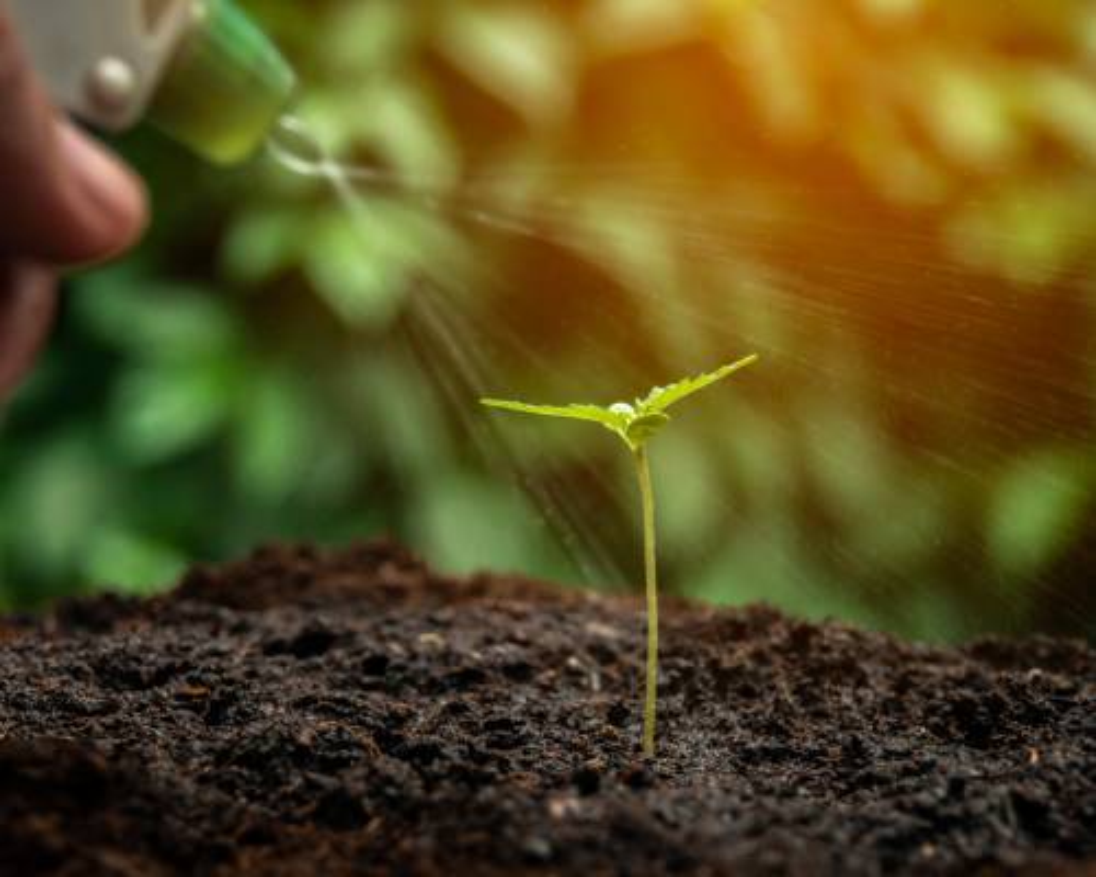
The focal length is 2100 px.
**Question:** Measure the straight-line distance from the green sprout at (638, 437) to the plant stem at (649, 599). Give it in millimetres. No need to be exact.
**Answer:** Roughly 33 millimeters.

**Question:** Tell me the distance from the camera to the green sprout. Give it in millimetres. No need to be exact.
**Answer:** Roughly 426 millimeters.

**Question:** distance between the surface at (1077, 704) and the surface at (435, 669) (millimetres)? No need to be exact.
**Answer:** Roughly 147 millimeters.

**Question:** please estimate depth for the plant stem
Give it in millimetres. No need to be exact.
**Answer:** Roughly 424 millimeters.

